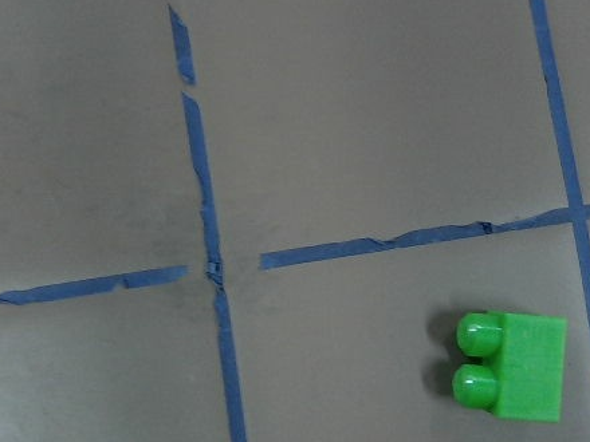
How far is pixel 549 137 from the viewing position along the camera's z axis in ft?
1.37

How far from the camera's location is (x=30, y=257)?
38.5 cm

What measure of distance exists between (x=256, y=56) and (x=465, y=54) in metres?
0.14

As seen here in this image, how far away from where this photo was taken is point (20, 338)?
38.1 centimetres

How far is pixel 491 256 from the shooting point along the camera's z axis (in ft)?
1.34

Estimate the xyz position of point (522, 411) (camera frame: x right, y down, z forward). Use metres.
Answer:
(0.134, 0.113, 0.368)

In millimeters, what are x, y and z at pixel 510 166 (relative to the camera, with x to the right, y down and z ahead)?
(141, -36, 414)

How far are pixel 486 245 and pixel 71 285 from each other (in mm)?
266

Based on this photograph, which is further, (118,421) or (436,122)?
(436,122)

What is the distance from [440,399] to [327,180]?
15.9 centimetres

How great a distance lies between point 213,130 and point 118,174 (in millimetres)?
66

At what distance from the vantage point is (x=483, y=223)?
409mm

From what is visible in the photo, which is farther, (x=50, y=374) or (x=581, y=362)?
(x=581, y=362)

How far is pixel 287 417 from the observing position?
390 millimetres

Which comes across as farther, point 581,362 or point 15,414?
point 581,362

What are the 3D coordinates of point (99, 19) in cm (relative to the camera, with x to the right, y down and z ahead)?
(-12.5, -12.9, 40.0)

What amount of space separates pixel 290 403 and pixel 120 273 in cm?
13.5

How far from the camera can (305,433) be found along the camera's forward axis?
15.37 inches

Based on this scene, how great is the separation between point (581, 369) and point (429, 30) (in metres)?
0.24

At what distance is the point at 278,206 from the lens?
15.74 inches

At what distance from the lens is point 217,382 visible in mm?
389
